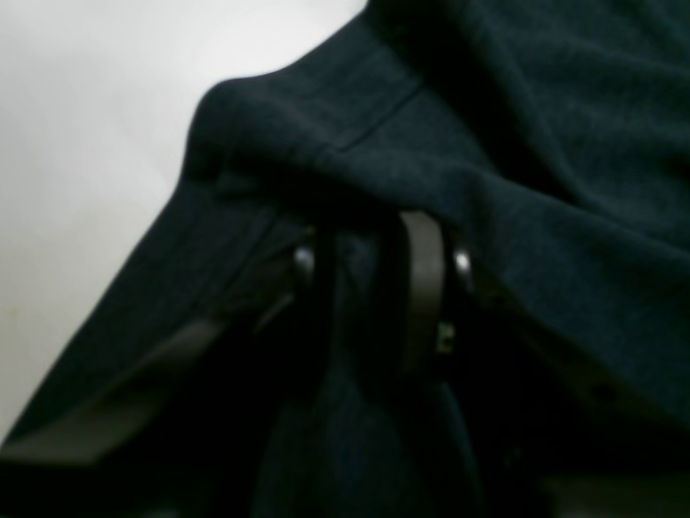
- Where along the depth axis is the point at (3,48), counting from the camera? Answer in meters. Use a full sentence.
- The camera sees the point at (3,48) at a depth of 0.149 m.
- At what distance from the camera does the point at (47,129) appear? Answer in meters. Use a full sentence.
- The point at (47,129) is at a depth of 0.142 m.
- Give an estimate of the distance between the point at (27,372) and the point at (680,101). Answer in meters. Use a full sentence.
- The actual distance between the point at (27,372) and the point at (680,101) is close to 0.257 m.
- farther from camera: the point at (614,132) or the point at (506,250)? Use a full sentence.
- Of the point at (614,132) and the point at (506,250), the more remote from the camera is the point at (614,132).
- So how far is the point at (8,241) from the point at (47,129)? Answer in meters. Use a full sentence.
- Going straight from the point at (8,241) to the point at (47,129) covers 0.040 m.
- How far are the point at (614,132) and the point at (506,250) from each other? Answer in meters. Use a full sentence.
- In the real scene, the point at (614,132) and the point at (506,250) are separated by 0.075 m, point to point.
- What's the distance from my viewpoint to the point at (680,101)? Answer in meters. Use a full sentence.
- Seen from the camera, the point at (680,101) lies at a depth of 0.152 m.
